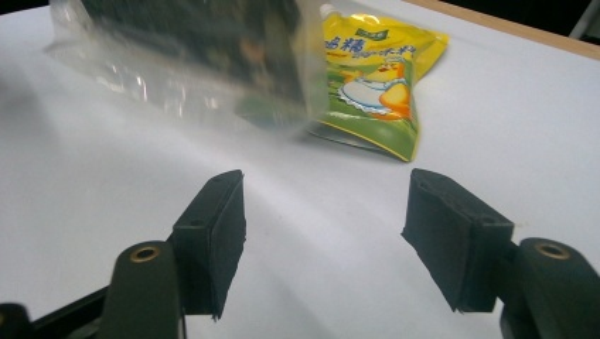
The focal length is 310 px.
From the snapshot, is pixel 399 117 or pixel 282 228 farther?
pixel 399 117

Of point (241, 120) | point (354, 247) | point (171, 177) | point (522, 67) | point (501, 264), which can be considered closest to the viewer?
point (501, 264)

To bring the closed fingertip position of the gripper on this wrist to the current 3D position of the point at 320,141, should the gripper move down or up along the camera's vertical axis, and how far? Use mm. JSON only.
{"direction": "up", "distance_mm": 27}

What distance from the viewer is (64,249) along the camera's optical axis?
17.2 centimetres

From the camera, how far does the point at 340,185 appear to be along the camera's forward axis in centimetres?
20.0

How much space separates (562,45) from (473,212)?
0.43 metres

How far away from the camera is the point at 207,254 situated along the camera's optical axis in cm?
6.5

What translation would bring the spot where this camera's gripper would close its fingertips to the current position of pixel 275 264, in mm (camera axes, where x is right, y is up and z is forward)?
(-22, -44, 52)

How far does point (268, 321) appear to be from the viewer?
0.14 meters

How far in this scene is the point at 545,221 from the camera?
0.587ft

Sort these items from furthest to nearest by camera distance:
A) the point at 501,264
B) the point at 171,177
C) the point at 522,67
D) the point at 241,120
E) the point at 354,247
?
the point at 522,67 > the point at 241,120 > the point at 171,177 > the point at 354,247 > the point at 501,264

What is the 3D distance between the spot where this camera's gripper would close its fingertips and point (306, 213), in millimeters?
76

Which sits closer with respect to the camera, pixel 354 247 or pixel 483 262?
pixel 483 262

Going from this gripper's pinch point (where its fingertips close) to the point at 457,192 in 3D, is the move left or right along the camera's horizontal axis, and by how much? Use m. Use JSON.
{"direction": "right", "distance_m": 0.030}

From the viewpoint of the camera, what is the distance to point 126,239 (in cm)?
17.6

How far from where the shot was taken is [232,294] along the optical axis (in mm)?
154

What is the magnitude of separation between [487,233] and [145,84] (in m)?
0.30

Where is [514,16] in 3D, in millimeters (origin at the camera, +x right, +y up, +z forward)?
(1009, 720, 1433)

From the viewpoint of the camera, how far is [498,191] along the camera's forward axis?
0.19 metres

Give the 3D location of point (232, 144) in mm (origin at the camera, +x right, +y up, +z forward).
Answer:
(-49, 18, 228)

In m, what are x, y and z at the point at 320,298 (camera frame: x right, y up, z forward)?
(0.010, -0.064, 0.152)

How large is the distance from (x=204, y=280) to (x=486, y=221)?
0.06m

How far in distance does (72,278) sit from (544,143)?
12.38 inches

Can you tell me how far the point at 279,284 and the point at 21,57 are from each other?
37.1cm

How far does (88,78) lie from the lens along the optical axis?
29.5 cm

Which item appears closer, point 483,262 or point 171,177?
point 483,262

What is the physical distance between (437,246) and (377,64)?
0.724 ft
